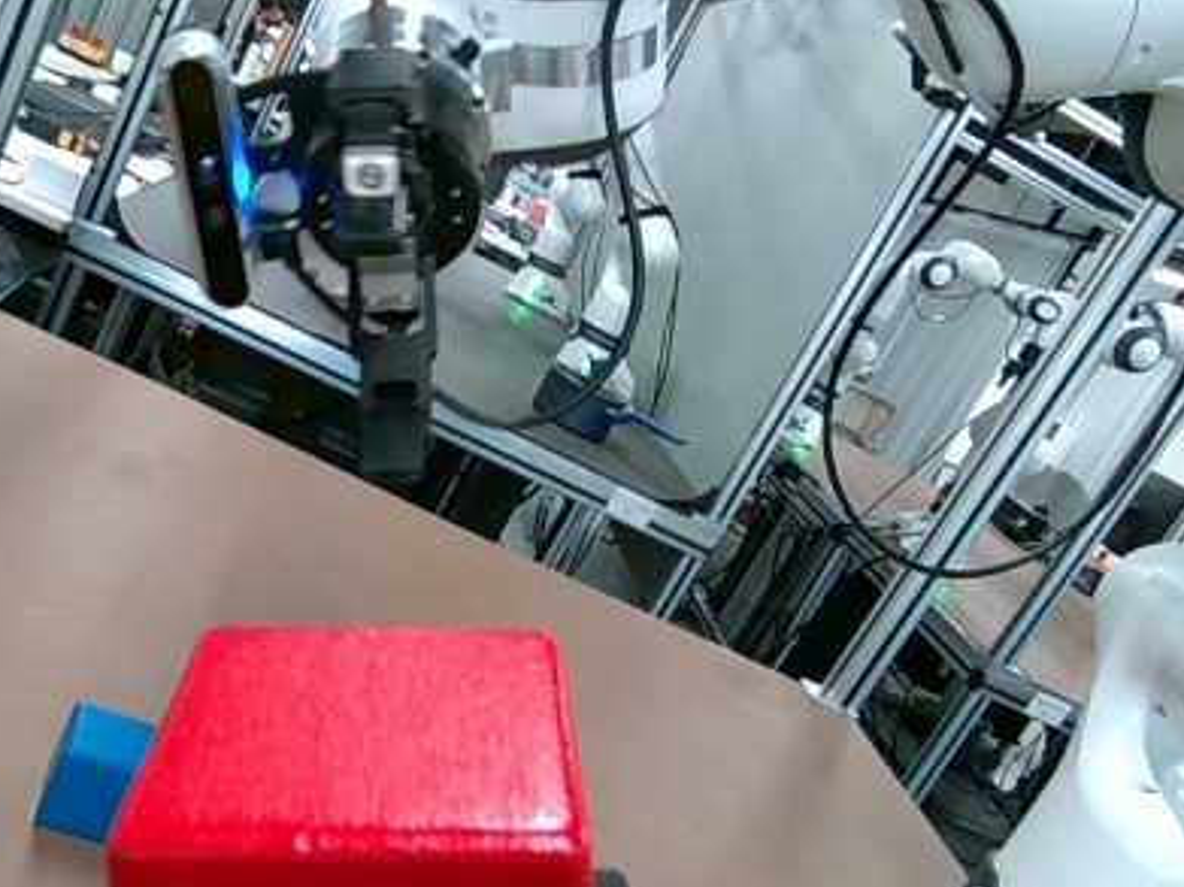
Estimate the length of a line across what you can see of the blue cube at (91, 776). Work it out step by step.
Physical span ≈ 6.6 cm
Endpoints: (71, 832), (115, 713)
Apparent span = √((115 − 71)² + (832 − 713)²) = 127 px
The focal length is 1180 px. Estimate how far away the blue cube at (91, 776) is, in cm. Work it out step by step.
Depth = focal length × physical span ÷ apparent span = 1180 × 6.6 ÷ 127 = 61.3 cm
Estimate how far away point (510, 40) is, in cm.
57.3
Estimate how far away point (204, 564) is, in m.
1.009
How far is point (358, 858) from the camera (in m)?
0.112
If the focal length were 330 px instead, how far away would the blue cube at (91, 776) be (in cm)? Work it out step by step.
Depth = focal length × physical span ÷ apparent span = 330 × 6.6 ÷ 127 = 17.1 cm
